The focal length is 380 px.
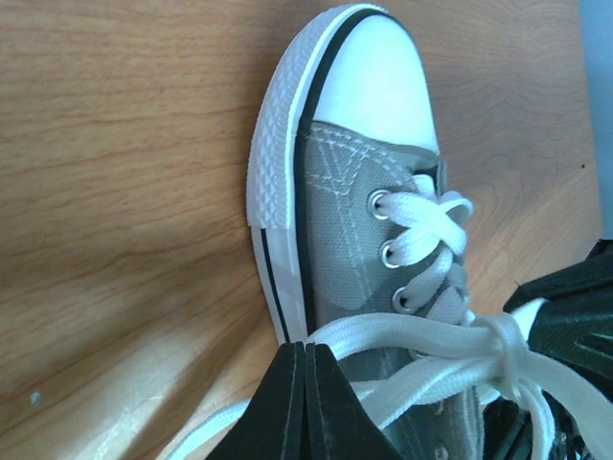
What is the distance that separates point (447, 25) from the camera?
246 millimetres

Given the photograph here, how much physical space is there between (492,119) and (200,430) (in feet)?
0.954

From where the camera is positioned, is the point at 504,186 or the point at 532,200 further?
the point at 532,200

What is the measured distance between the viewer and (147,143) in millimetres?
115

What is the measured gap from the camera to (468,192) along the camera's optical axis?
258mm

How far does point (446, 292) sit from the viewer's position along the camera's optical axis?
0.117 meters

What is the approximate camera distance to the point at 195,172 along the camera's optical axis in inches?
4.92

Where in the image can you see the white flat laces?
(421, 335)

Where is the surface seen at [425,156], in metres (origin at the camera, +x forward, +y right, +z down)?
(0.139, 0.046, -0.028)

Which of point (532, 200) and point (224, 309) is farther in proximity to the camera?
point (532, 200)

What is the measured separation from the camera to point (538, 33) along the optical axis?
373 millimetres

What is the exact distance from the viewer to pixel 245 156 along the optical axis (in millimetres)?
138

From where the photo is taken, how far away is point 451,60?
0.249m

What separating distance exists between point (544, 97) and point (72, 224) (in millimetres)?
436

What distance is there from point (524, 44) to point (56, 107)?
39.2 centimetres

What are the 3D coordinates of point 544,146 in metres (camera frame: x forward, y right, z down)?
(0.372, 0.242, -0.086)

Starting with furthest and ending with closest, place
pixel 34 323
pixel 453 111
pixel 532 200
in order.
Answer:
pixel 532 200 → pixel 453 111 → pixel 34 323

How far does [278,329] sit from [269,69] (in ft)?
0.329
